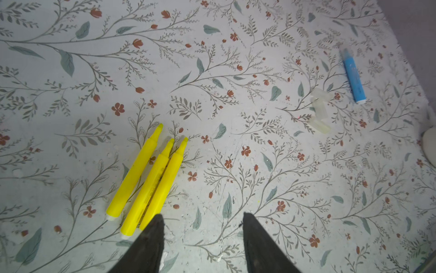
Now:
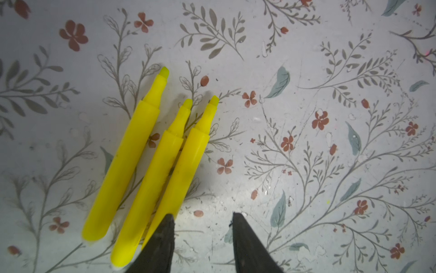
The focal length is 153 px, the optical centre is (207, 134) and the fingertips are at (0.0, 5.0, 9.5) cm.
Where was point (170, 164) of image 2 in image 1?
[160, 174]
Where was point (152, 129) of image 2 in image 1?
[152, 154]
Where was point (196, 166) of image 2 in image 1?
[175, 176]
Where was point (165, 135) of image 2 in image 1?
[159, 157]
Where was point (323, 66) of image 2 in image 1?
[243, 123]
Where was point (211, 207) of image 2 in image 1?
[184, 202]
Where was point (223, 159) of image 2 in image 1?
[191, 172]
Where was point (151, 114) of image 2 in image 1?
[152, 146]
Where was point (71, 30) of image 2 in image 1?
[117, 107]
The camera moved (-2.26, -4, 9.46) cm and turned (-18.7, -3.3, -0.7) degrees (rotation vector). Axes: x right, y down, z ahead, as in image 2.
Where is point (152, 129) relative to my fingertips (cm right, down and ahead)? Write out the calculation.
In image 1: (152, 154)
Lens distortion: small, but non-square pixels can throw off triangulation
Depth by eye ~ 10.9 cm
Right of the camera = (x - centre x) * depth / focal length = (152 - 207) * 10.9 / 153 = -3.9 cm
Down from the camera = (y - centre y) * depth / focal length = (129 - 134) * 10.9 / 153 = -0.4 cm
Offset = (right, down, depth) - fingertips = (-3.9, -0.4, 10.9) - (0.0, 5.0, 9.5) = (-3.9, -5.4, 1.4) cm
Would the fingertips close on that exact spot? no
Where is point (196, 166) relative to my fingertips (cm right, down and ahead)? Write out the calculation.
In image 1: (175, 176)
Lens distortion: small, but non-square pixels can throw off triangulation
Depth by eye ~ 10.7 cm
Right of the camera = (x - centre x) * depth / focal length = (196 - 207) * 10.7 / 153 = -0.8 cm
Down from the camera = (y - centre y) * depth / focal length = (166 - 134) * 10.7 / 153 = 2.2 cm
Offset = (right, down, depth) - fingertips = (-0.8, 2.2, 10.7) - (0.0, 5.0, 9.5) = (-0.8, -2.8, 1.2) cm
Would the fingertips close on that exact spot? no
